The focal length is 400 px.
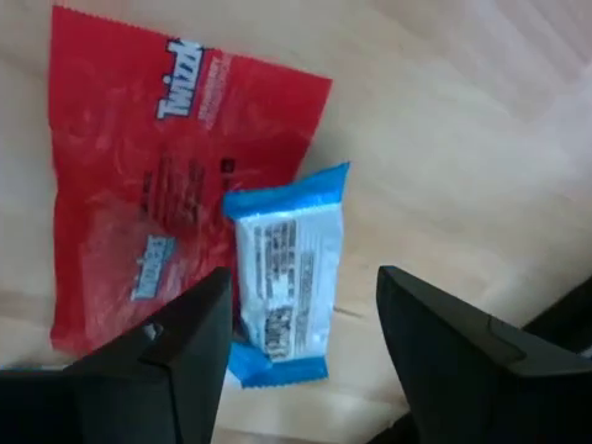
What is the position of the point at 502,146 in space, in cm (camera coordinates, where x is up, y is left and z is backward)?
(2.2, -5.9, -11.8)

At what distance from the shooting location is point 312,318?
5.13 inches

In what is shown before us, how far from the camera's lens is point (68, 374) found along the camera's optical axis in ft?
0.112

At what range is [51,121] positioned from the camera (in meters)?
0.090

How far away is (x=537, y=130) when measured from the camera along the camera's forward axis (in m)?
0.116

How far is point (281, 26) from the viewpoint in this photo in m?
0.089

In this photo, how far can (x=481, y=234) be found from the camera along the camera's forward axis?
139mm

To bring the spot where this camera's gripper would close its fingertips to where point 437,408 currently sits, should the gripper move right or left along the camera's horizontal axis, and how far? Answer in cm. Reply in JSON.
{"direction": "right", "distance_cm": 2.2}

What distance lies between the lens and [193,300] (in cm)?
8.2

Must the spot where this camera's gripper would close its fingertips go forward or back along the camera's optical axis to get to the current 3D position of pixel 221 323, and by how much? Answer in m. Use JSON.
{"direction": "back", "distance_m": 0.022}

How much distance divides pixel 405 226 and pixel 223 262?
0.194ft

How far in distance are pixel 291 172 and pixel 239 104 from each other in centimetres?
2.4

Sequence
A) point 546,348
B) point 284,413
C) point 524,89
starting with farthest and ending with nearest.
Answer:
point 284,413 > point 524,89 > point 546,348

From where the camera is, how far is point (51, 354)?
14.9 centimetres

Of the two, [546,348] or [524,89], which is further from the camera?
[524,89]

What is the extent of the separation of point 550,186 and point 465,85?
0.167 ft

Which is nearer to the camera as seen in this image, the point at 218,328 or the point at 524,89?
the point at 218,328

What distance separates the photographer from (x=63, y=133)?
9.1 centimetres

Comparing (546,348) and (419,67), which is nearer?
(546,348)

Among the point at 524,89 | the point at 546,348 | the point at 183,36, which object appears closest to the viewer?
the point at 546,348

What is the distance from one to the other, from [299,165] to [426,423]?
0.068 m

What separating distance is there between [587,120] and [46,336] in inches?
7.44

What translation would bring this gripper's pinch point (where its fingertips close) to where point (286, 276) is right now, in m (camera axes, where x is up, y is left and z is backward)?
(0.002, 0.008, -0.007)

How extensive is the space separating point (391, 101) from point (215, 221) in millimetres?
57

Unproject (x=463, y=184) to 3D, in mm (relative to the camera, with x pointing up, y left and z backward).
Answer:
(12, -51, -125)

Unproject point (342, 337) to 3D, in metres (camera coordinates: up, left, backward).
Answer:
(-0.047, -0.019, -0.166)

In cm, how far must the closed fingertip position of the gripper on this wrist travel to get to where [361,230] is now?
3.0
